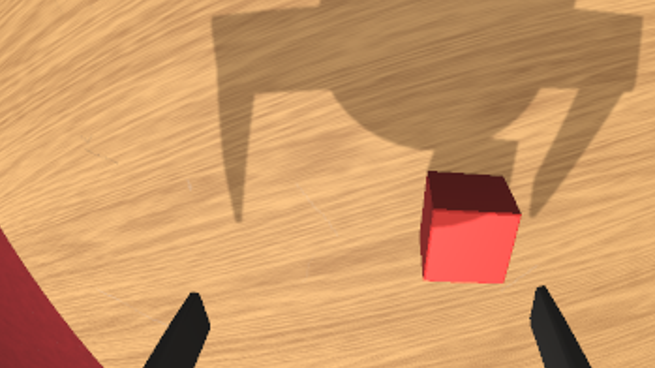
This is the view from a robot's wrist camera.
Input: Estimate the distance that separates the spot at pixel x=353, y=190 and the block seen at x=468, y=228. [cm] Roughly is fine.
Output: 5 cm
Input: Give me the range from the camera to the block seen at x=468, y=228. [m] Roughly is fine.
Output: 0.13 m
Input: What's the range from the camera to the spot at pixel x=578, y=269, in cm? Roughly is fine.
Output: 16 cm
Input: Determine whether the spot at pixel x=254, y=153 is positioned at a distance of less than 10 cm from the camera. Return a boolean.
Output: False
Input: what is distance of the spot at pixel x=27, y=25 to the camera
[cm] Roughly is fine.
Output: 15 cm
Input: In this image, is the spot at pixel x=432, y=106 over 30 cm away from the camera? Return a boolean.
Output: False
